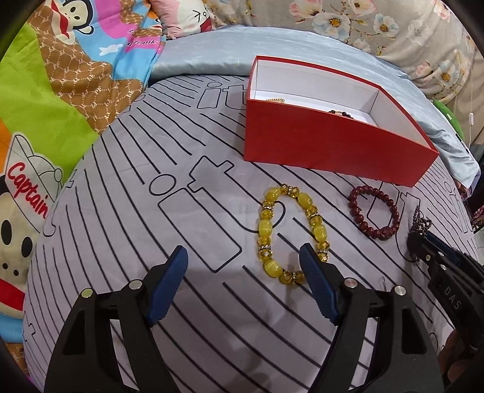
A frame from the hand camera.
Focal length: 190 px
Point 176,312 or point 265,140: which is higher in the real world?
point 265,140
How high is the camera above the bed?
approx. 12.8 centimetres
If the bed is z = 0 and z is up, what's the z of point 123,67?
approx. 5.1 centimetres
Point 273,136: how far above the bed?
approx. 3.3 centimetres
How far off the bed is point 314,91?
approx. 1.5 centimetres
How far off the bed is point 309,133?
approx. 4.3 centimetres
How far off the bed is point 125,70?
approx. 4.3 centimetres
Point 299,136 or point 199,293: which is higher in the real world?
point 299,136
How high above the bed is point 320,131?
approx. 4.7 centimetres
